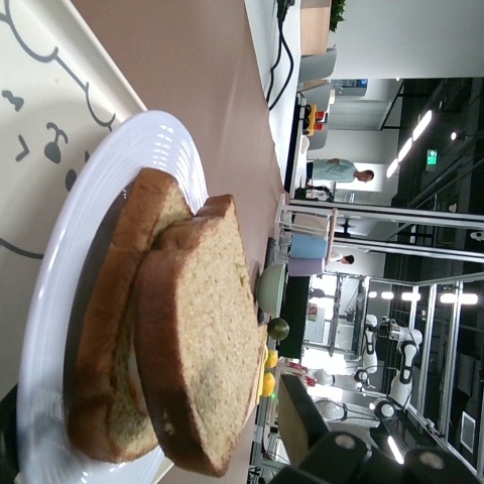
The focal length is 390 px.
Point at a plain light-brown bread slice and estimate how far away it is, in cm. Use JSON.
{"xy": [109, 429], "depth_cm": 16.3}
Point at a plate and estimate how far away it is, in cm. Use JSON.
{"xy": [154, 140], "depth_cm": 19.4}
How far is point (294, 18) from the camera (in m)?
1.133
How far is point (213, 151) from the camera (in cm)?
43.4
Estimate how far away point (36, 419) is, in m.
0.124
